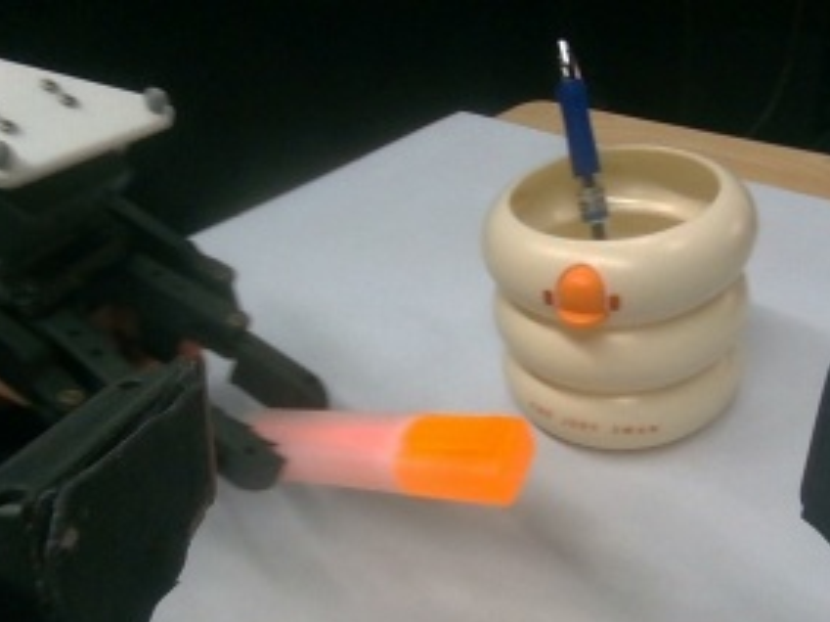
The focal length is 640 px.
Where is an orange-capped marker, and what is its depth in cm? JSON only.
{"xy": [453, 459], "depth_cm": 18.0}
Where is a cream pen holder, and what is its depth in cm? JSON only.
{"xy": [623, 309], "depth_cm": 21.5}
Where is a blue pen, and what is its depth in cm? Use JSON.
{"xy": [570, 95], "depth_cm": 25.7}
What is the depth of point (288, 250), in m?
0.47
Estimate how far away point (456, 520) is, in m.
0.26
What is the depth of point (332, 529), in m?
0.27
